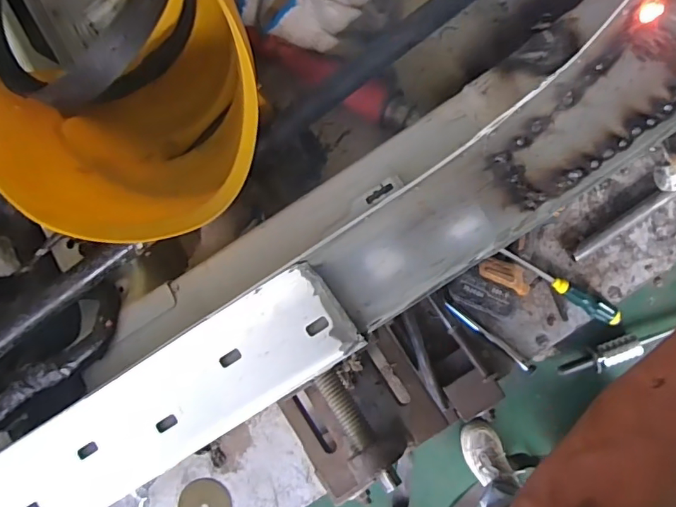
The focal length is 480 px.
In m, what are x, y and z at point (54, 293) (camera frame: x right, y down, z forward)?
(-0.251, 0.041, 0.482)

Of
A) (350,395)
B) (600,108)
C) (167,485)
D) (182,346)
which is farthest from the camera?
(167,485)

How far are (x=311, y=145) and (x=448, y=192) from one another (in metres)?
0.214

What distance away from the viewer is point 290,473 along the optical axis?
34.21 inches

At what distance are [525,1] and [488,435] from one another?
3.468 ft

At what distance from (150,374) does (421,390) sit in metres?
0.316

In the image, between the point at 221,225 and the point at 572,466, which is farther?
the point at 221,225

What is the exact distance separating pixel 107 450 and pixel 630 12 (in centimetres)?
54.2

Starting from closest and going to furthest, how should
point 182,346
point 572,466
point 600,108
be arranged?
point 572,466, point 600,108, point 182,346

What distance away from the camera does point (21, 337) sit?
0.494m

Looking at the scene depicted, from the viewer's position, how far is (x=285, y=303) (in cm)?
41.9

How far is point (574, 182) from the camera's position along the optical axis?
1.230ft

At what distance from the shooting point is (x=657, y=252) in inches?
29.88

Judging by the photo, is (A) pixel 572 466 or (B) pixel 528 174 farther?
(B) pixel 528 174

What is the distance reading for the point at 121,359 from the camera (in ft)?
1.527

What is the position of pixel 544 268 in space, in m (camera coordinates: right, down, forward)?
(0.364, 0.028, 0.796)

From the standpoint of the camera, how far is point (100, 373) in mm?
469

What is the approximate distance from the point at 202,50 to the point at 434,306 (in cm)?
48.2

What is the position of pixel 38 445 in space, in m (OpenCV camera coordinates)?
(-0.249, 0.166, 0.437)

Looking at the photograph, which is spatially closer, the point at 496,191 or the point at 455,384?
the point at 496,191

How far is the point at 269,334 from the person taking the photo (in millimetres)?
422

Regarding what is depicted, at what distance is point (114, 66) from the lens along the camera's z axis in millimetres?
465

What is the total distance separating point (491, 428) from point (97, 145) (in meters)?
1.111
